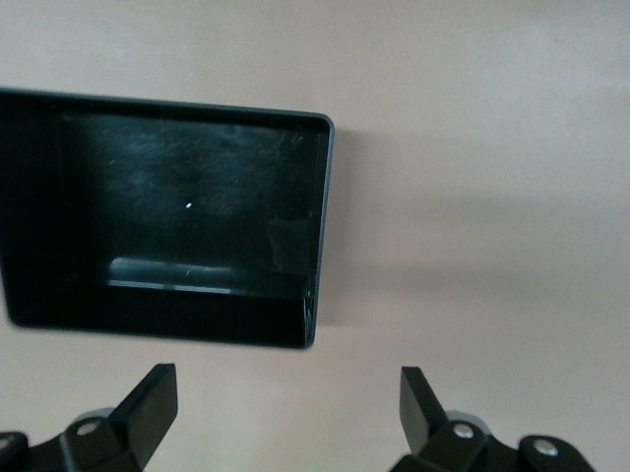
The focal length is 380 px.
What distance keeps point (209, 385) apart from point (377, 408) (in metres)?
0.243

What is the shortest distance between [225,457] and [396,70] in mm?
588

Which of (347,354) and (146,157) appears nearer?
(146,157)

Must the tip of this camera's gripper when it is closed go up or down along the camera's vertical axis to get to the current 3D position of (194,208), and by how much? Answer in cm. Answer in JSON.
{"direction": "up", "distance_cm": 9.4}

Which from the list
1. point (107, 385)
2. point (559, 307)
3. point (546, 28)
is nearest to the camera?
point (546, 28)

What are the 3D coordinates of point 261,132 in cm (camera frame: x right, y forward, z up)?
(-6.4, 43.3, 12.0)

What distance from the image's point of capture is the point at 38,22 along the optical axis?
1.319 ft

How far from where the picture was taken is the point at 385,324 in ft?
1.665

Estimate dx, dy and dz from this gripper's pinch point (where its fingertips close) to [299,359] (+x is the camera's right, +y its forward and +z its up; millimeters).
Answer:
(-14, 360, -108)

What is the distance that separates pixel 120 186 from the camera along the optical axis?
0.454 metres

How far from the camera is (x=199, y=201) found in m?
0.458

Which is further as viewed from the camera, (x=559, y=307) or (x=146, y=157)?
(x=559, y=307)

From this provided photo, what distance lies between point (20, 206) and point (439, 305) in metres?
0.500

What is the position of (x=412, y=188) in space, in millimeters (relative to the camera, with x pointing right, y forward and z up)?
(113, 453, 59)

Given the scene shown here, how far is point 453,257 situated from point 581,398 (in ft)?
0.982

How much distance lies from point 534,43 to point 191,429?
0.666m

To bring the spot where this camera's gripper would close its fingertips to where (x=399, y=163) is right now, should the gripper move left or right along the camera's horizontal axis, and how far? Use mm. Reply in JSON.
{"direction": "right", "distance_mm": 106}

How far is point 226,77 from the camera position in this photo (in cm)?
41.7

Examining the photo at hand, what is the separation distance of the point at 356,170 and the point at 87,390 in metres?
0.489

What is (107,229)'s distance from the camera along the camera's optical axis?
47.0 centimetres

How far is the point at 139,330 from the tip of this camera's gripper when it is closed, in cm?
30.7

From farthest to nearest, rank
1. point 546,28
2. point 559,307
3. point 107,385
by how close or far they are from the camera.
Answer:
point 107,385 → point 559,307 → point 546,28

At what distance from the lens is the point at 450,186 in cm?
45.3

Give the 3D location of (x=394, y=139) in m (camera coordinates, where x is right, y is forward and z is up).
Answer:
(0.088, 0.437, 0.113)

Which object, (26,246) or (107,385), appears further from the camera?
(107,385)

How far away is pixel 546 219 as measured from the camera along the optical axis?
0.464 meters

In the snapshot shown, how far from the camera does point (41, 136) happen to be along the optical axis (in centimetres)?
41.6
